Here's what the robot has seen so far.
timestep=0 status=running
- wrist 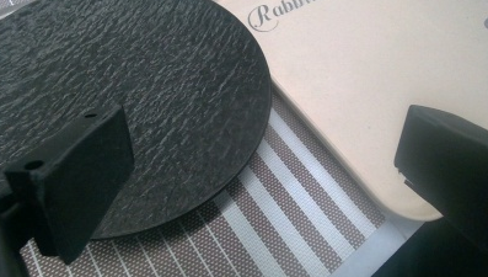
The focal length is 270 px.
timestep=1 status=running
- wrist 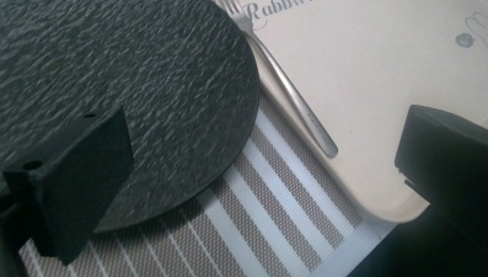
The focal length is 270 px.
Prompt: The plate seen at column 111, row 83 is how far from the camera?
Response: about 0.184 metres

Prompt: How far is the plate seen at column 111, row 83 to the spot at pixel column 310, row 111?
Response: about 0.148 metres

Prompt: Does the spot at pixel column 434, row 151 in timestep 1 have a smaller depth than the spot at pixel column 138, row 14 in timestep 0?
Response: yes

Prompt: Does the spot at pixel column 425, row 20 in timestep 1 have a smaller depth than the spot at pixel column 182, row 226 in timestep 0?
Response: no

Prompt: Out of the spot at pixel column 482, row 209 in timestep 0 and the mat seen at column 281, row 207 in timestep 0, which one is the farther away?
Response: the mat seen at column 281, row 207 in timestep 0

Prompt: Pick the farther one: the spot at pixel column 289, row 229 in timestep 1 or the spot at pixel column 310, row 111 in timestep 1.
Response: the spot at pixel column 310, row 111 in timestep 1

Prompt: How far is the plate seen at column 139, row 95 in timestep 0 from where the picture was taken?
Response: about 0.193 metres

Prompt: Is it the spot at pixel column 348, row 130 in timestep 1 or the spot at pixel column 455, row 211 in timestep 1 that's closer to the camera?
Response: the spot at pixel column 455, row 211 in timestep 1

